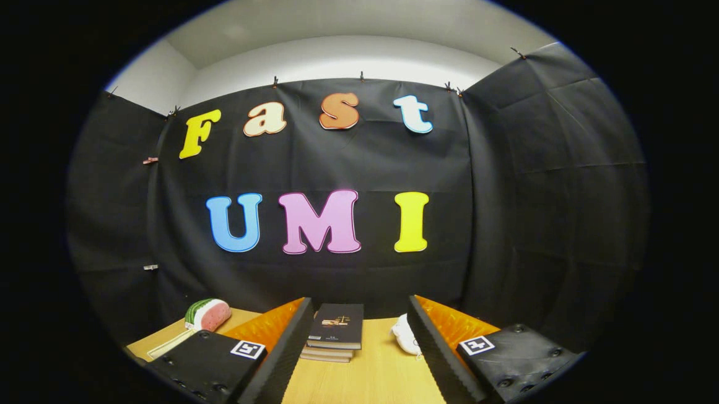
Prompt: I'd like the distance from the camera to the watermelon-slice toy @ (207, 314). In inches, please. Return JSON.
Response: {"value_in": 19.6}

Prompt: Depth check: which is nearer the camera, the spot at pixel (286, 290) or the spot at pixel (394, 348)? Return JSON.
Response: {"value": "spot at pixel (394, 348)"}

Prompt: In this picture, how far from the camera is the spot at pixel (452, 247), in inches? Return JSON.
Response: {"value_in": 36.5}

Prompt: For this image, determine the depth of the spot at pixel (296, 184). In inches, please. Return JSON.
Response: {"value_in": 34.9}

